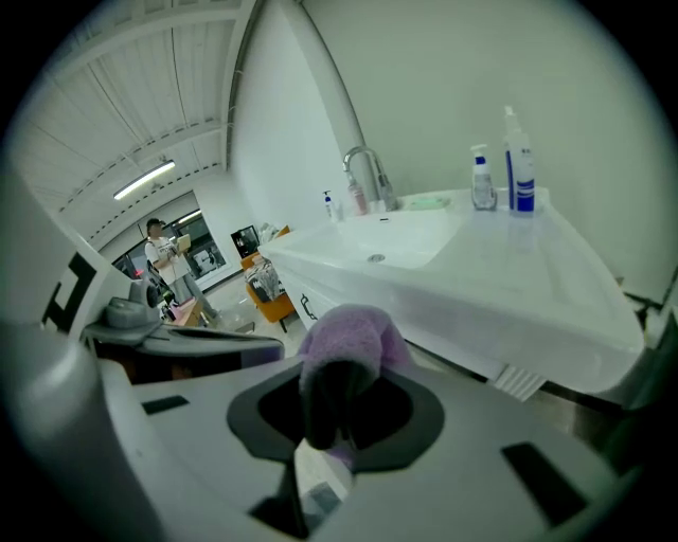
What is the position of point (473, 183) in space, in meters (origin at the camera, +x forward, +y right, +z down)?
(0.309, 0.338, -0.229)

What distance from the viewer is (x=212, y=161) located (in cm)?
272.1

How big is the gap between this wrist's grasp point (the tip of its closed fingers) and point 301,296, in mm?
577

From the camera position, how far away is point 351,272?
0.620 feet

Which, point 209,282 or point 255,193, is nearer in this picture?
point 255,193

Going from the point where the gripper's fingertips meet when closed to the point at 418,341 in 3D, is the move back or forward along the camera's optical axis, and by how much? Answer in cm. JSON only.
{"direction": "forward", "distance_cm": 10.2}

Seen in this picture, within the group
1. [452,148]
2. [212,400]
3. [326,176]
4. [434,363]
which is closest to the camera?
[212,400]

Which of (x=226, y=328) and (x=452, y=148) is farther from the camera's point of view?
(x=226, y=328)

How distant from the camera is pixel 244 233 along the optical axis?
3449 mm

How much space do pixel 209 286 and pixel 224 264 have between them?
71.6 cm

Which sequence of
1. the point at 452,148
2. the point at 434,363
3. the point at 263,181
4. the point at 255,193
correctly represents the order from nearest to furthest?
the point at 434,363 < the point at 452,148 < the point at 263,181 < the point at 255,193

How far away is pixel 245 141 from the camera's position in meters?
1.539

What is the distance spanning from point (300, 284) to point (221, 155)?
3980 mm

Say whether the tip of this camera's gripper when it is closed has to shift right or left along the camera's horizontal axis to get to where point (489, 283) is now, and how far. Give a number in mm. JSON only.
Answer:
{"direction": "right", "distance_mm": 126}

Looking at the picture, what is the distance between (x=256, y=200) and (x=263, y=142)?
1.197 meters

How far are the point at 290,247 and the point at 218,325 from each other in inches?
78.90

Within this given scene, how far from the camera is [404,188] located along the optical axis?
0.722 m

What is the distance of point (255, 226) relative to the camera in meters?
3.244

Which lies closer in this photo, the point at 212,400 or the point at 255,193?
the point at 212,400

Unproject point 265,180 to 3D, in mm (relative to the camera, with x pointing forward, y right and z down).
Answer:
(1589, -865, -1062)

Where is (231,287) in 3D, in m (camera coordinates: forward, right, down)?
(3.038, -2.341, 0.310)

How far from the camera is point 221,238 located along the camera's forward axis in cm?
343.8

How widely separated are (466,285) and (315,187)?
108.0 centimetres

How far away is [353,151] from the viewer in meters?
0.469

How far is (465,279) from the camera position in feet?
0.372

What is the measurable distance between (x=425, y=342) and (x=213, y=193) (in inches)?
189.23

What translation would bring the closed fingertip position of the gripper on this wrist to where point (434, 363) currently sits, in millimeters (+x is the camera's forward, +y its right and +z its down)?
(139, 179, 113)
